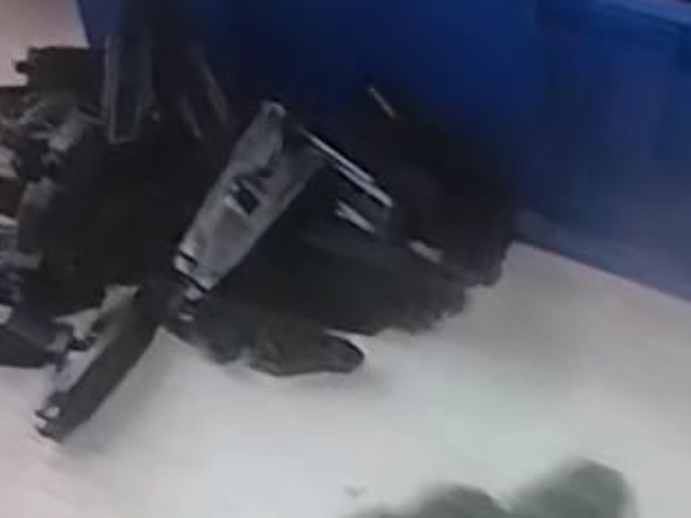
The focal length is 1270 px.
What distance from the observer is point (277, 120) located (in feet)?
1.72

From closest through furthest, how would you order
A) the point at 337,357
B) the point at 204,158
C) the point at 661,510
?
the point at 661,510 → the point at 337,357 → the point at 204,158

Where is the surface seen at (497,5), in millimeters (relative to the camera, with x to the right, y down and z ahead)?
(55, -92, 474)

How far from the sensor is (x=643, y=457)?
452 mm

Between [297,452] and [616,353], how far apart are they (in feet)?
0.41

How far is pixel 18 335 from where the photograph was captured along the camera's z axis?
506mm

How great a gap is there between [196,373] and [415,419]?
0.09m

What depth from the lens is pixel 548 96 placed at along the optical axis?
48.5cm

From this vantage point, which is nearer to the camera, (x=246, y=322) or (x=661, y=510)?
(x=661, y=510)

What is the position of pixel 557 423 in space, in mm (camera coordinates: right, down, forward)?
(77, 60, 462)

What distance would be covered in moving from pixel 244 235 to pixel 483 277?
9.6 centimetres

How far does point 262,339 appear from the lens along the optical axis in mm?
489

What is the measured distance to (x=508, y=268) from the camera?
1.660 ft

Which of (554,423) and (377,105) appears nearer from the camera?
(554,423)

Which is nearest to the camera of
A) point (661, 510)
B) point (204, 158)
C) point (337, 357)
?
point (661, 510)

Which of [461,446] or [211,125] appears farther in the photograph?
[211,125]

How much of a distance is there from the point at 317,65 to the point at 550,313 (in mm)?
135

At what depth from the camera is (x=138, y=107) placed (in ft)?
1.76

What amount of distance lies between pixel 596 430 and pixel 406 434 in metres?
0.07

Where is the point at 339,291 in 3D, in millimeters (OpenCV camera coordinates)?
(-2, 13, 497)

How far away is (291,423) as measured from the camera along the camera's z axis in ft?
1.54

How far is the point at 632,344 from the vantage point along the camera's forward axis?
0.49 meters
